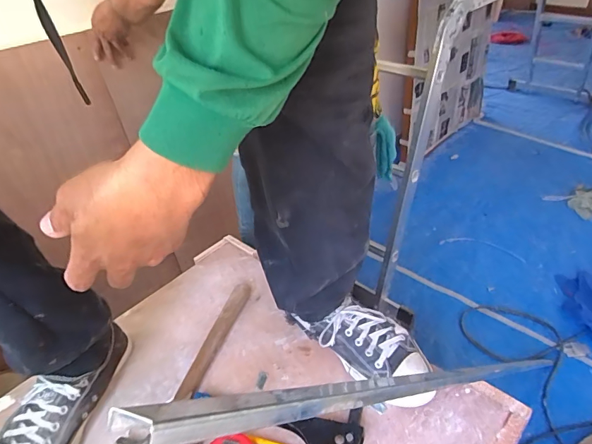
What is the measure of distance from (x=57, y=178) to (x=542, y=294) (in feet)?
5.071

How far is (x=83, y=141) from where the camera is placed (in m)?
1.155

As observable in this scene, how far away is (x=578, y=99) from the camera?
91.61 inches

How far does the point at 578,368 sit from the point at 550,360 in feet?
0.283

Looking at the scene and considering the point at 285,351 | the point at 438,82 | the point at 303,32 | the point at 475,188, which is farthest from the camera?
the point at 475,188

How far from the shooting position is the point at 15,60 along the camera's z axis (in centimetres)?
98.4

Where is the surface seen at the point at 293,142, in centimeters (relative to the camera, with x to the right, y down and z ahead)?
(-0.2, -7.5, 39.6)

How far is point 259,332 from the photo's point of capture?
0.684 m

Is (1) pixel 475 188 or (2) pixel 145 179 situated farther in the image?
(1) pixel 475 188

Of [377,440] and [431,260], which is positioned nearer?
[377,440]

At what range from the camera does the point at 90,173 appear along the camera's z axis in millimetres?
297

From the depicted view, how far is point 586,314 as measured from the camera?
47.30 inches

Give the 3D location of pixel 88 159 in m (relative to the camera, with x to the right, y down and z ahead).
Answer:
(-0.565, -0.168, 1.165)

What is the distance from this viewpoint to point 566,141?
2189mm

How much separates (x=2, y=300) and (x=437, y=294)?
1.290 m

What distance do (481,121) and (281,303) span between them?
7.743ft

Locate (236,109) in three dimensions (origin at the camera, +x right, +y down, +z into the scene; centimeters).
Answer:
(-3.6, -6.8, 25.6)

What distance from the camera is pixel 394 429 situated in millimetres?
523

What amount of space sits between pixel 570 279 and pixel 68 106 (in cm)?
164.1

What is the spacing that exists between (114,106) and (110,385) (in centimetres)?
81.1

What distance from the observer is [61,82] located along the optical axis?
1.086m

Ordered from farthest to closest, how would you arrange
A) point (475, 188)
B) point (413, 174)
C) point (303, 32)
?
point (475, 188) → point (413, 174) → point (303, 32)

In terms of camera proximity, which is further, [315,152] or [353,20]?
[315,152]
